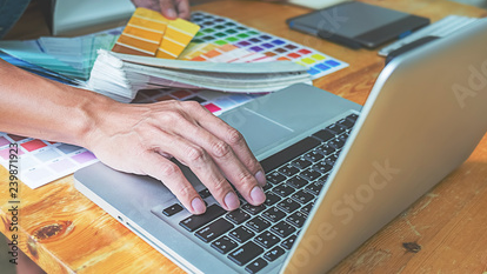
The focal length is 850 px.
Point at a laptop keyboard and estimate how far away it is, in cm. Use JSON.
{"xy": [279, 208], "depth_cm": 92.8}
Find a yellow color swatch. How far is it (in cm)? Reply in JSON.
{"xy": [154, 35], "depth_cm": 124.7}
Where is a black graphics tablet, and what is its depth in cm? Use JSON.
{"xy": [358, 24], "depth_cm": 140.8}
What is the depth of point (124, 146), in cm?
96.8
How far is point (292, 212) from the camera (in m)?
0.925
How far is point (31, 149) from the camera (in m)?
1.012
